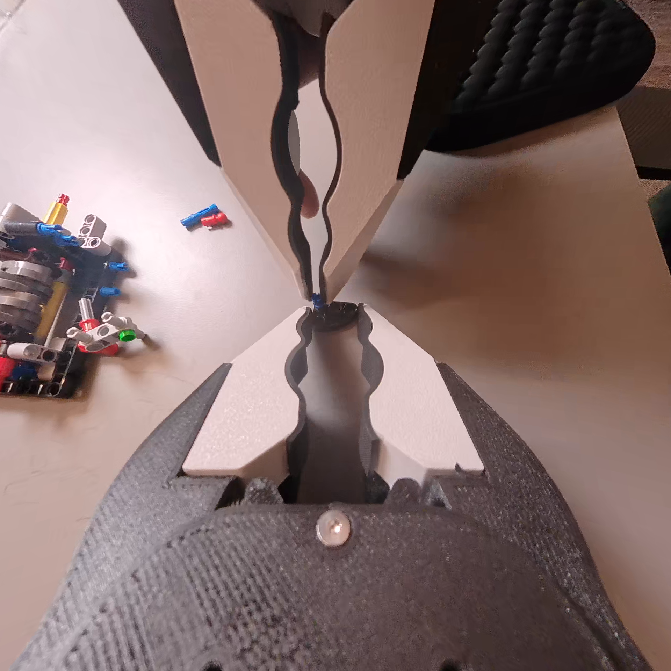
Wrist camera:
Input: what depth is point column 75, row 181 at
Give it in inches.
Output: 8 inches
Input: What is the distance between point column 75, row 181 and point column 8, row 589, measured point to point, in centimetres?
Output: 23 centimetres
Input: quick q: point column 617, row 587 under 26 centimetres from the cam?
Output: Yes
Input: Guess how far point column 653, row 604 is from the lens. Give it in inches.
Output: 4 inches
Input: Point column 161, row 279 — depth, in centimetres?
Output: 17 centimetres
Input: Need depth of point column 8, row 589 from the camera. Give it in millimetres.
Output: 125 millimetres
